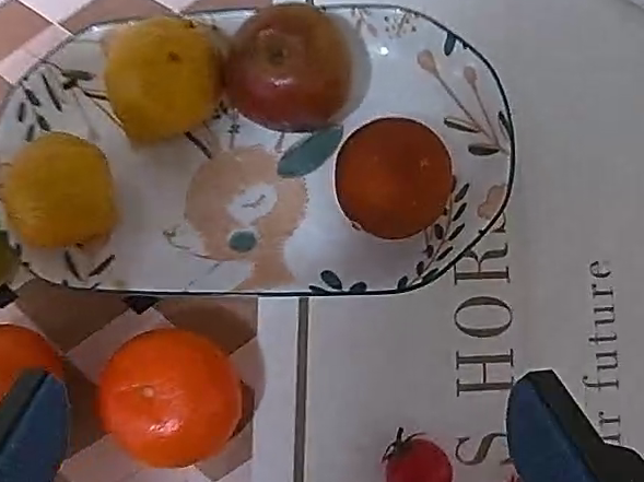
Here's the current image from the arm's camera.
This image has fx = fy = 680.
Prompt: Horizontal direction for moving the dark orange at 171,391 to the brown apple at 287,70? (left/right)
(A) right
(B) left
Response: A

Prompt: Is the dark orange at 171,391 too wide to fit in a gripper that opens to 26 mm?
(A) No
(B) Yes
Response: B

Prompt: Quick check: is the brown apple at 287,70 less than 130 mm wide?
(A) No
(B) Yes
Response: B

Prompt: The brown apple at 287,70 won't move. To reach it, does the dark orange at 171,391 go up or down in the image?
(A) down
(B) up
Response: B

